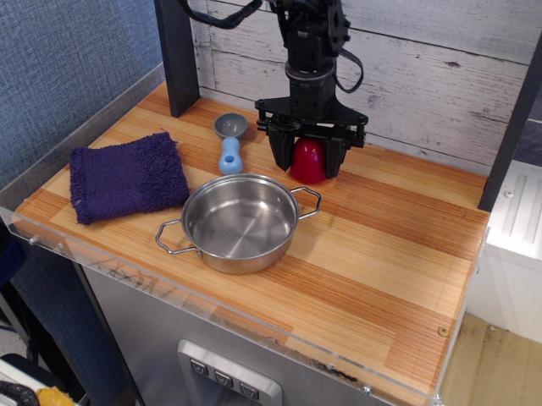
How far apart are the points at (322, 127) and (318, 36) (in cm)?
9.8
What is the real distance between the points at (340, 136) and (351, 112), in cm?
2.2
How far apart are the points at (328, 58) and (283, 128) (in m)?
0.079
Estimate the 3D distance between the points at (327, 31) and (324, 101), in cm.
7.0
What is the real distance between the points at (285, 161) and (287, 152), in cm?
0.9
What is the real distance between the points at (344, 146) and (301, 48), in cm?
9.8
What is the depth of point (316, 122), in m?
0.443
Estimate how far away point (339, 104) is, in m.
0.455
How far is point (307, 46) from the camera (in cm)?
39.4
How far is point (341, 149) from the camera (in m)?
0.451
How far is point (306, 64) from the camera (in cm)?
40.5
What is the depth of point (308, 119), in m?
0.443
